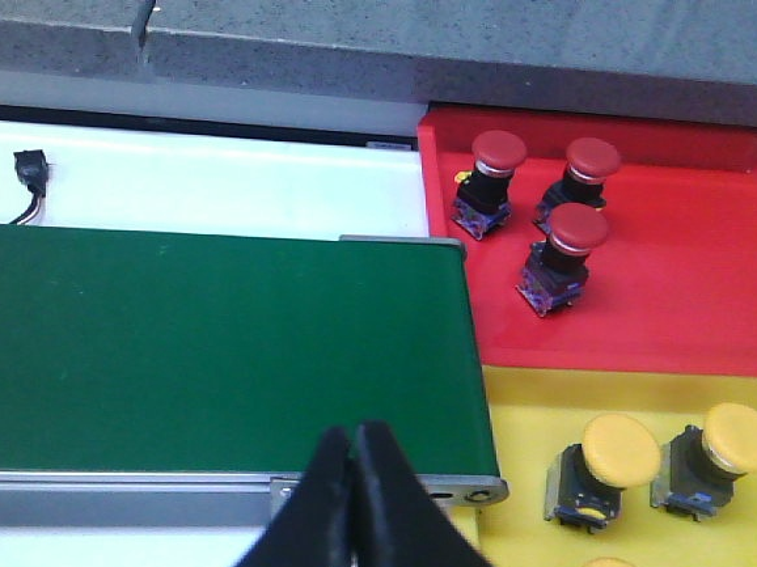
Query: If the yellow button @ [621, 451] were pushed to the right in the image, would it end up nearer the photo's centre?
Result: No
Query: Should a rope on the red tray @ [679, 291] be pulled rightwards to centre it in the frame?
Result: No
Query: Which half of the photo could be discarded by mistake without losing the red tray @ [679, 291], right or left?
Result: Left
